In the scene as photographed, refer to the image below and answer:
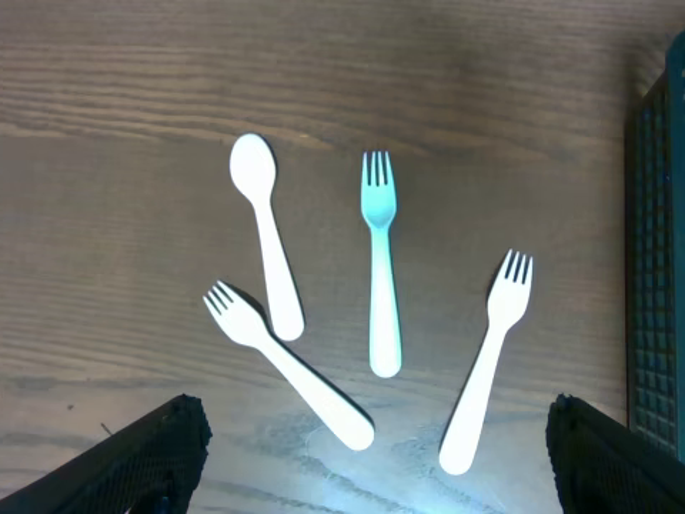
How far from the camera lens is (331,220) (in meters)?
0.347

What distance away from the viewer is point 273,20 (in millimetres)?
375

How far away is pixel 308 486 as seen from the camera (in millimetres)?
325

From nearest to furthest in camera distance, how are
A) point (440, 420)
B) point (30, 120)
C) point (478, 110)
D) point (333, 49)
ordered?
point (440, 420), point (478, 110), point (333, 49), point (30, 120)

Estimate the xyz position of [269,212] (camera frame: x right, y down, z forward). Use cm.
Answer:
(-5.5, -3.4, 35.3)

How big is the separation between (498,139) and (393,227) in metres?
0.103

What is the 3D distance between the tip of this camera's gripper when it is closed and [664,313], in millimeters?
242

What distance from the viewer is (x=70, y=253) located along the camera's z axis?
37.1 centimetres

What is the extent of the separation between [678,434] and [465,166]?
0.693 feet

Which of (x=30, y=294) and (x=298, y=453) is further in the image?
(x=30, y=294)

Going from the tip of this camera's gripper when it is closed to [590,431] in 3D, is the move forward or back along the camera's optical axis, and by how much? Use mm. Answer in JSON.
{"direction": "back", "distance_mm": 19}

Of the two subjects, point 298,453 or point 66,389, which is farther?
point 66,389

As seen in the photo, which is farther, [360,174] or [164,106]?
[164,106]

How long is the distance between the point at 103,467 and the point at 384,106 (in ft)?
1.073

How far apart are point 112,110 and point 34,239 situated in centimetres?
11.8

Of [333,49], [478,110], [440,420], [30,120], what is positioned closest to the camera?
[440,420]

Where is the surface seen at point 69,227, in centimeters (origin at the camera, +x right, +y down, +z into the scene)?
(-21.3, -2.3, 37.4)

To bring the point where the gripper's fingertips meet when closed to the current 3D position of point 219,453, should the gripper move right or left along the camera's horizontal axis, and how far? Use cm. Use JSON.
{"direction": "left", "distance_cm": 9.3}

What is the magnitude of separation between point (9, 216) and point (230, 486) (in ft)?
0.897

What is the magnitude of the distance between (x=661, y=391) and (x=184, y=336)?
1.035 feet

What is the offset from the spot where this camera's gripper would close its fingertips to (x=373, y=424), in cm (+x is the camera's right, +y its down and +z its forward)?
(1.7, 8.4, 22.9)

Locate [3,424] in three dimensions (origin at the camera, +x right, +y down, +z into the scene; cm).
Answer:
(-25.3, 12.6, 36.1)

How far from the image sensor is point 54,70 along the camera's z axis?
395 millimetres

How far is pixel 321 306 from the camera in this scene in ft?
1.115

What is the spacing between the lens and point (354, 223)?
344 mm

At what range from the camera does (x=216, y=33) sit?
14.96 inches

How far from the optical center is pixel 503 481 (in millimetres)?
308
